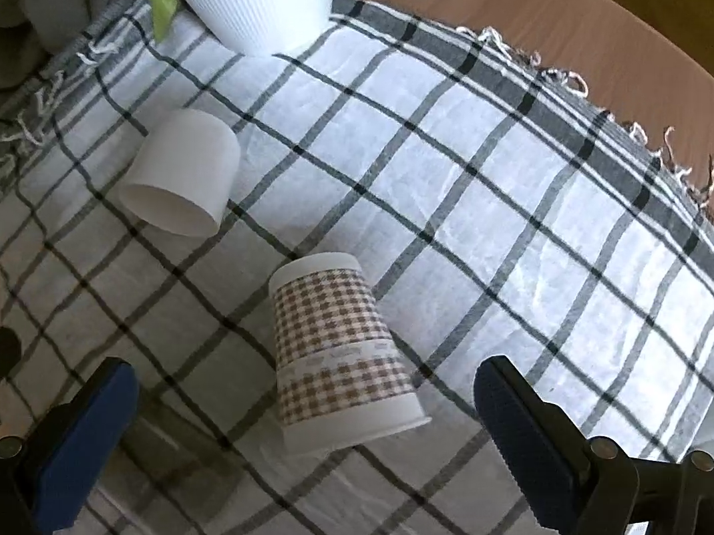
- Quick one: depth of the gingham cup located at [339, 351]? Answer in mm.
- 176 millimeters.
- width of the gingham cup located at [339, 351]? Answer in mm.
- 58 millimeters.
- Please report the distance between the lens and the white cup located at [182, 174]. Answer in mm.
- 224 millimeters.
